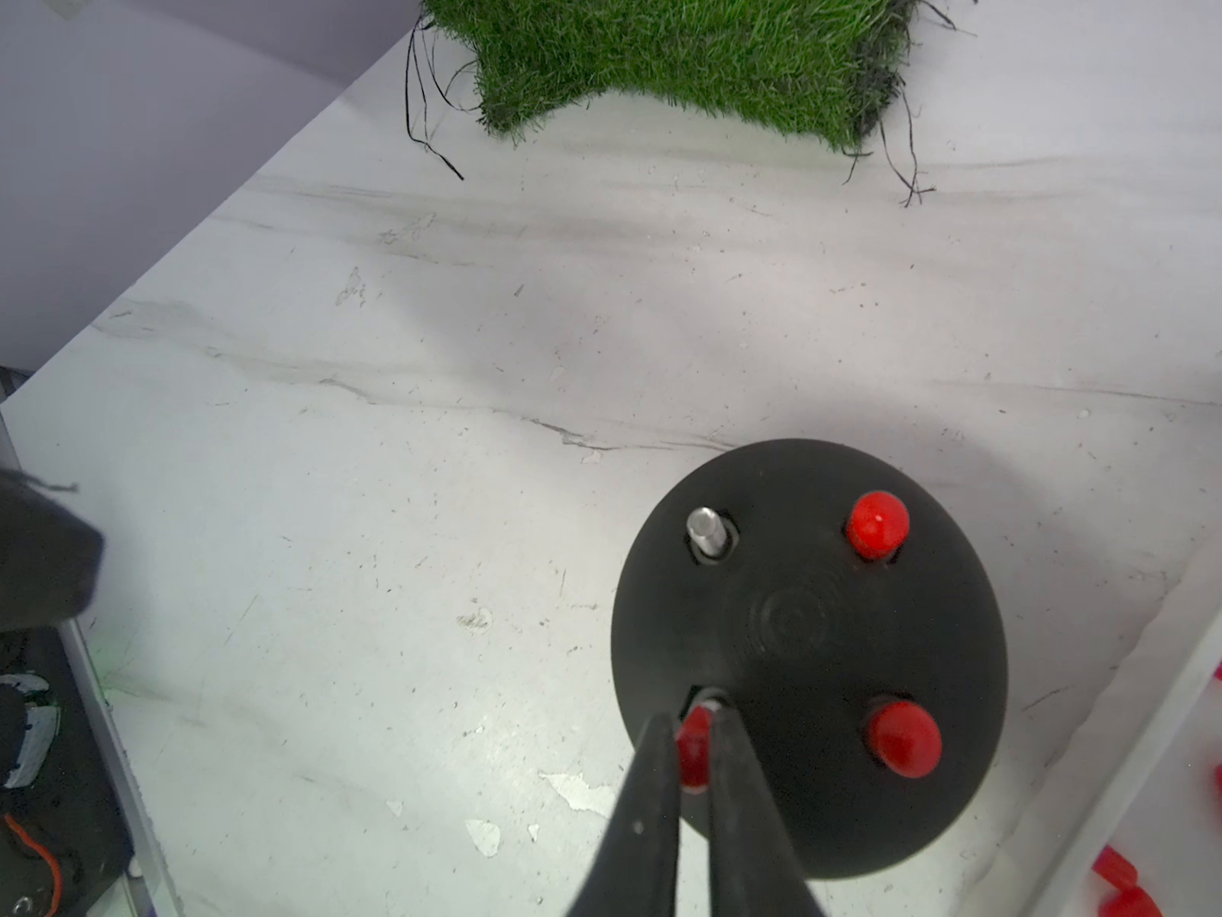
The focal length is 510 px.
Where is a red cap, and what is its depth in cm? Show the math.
Location: (876, 529)
Opposite edges: (854, 547), (900, 501)
Apparent size = √((900 - 854)² + (547 - 501)²) = 65 px
Real size ≈ 1.4 cm
Depth = focal length × real size / apparent size = 510 × 1.4 / 65 = 11.0 cm
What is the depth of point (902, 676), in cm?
11.3
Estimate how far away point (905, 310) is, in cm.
26.5
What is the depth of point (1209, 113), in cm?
26.9
